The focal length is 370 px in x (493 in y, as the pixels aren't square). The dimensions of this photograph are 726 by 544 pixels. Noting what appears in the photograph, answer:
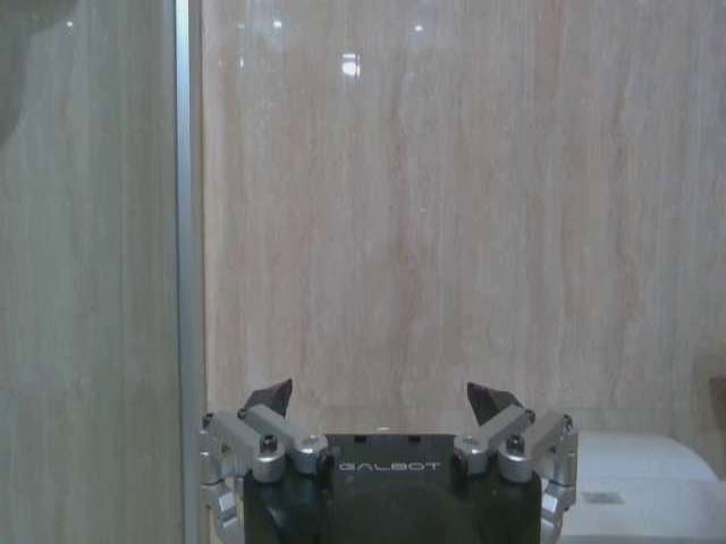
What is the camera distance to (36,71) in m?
0.646

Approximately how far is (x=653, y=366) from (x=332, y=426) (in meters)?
0.596

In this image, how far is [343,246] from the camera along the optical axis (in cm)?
66.8

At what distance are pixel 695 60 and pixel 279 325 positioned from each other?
0.831m

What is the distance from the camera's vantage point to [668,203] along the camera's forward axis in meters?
0.659

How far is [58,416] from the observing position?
0.658 meters

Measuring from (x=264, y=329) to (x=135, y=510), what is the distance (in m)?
0.330

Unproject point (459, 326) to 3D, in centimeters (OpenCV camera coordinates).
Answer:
(17.0, 6.6, 66.9)

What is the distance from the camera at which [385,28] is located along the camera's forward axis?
2.153 ft

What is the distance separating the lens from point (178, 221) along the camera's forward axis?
2.115 ft

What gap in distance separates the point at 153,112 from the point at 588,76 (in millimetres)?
772

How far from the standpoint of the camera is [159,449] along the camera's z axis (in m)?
0.641

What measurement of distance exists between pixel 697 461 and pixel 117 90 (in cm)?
100.9

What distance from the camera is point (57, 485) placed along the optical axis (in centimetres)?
65.8

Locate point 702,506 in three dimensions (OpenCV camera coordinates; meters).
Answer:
(0.391, 0.198, 0.426)

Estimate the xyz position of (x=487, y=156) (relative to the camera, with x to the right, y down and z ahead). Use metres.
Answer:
(0.217, -0.164, 0.658)

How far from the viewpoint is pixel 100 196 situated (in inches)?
25.55

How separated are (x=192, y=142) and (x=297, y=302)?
0.276 m
